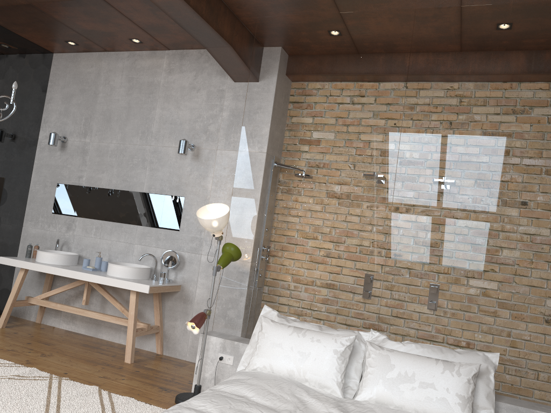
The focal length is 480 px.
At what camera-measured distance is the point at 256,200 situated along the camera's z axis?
164 inches

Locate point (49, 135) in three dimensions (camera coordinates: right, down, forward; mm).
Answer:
(-2704, -847, 5715)

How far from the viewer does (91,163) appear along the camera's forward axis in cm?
572

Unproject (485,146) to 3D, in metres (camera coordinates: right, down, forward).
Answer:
(1.56, -0.45, 3.55)

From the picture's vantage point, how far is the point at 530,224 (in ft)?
11.1

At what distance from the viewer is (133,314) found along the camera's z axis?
4662 mm

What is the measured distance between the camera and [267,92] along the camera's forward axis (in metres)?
4.27

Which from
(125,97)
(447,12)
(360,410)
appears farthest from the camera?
(125,97)

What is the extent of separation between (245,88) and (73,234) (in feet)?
8.82

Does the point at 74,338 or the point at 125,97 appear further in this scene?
the point at 125,97

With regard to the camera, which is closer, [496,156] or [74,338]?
[496,156]

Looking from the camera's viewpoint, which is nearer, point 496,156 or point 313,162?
point 496,156

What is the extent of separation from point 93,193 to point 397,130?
3649mm

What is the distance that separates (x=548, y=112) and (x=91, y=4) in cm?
411

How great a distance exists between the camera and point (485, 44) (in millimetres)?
3641

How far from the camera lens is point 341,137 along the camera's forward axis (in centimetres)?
396

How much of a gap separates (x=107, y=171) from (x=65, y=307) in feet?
5.25

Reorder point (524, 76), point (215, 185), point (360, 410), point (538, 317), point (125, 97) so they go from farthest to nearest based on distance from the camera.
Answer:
point (125, 97)
point (215, 185)
point (524, 76)
point (538, 317)
point (360, 410)

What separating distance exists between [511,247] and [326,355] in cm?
153

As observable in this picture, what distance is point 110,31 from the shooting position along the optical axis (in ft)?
17.1

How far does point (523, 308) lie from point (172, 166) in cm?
366

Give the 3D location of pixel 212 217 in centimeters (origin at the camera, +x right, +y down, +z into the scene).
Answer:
(-51, 9, 385)

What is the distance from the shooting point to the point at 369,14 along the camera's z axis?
401 cm
